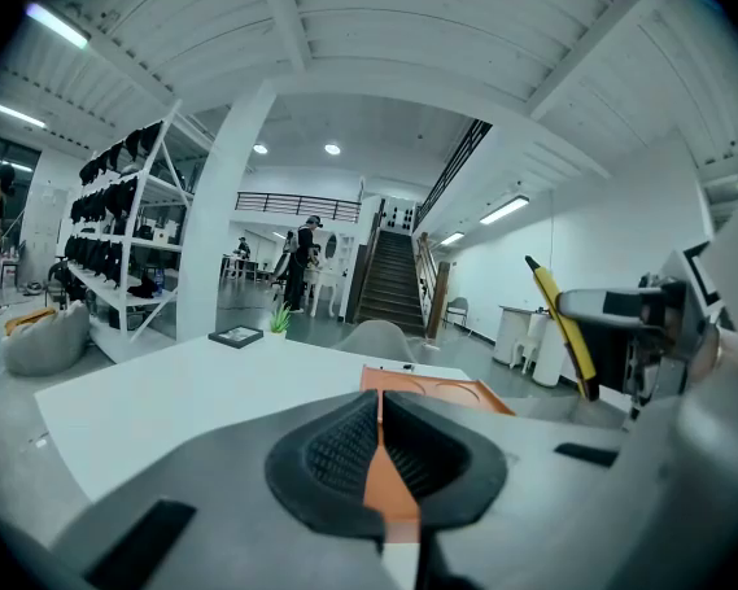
Is pixel (349, 288) nearer the camera than pixel (532, 154) is? (yes/no) Answer: no
What depth does the camera see pixel (344, 293) at? Answer: 3.16 m
How far from the camera would you say pixel (487, 366) is? Answer: 2.09 m
Less than 0.3 m from the camera: is that where pixel (226, 361) is? (yes/no) Answer: no
What's the camera's distance to pixel (511, 161)? Answer: 1.77 m
What depth does the camera see pixel (520, 180) at? Answer: 2.19 m
Let me check the distance from pixel (532, 154) to pixel (520, 180). Answer: 0.62 m
Calculate the distance from pixel (511, 161) to pixel (349, 288). Answer: 2.89 m
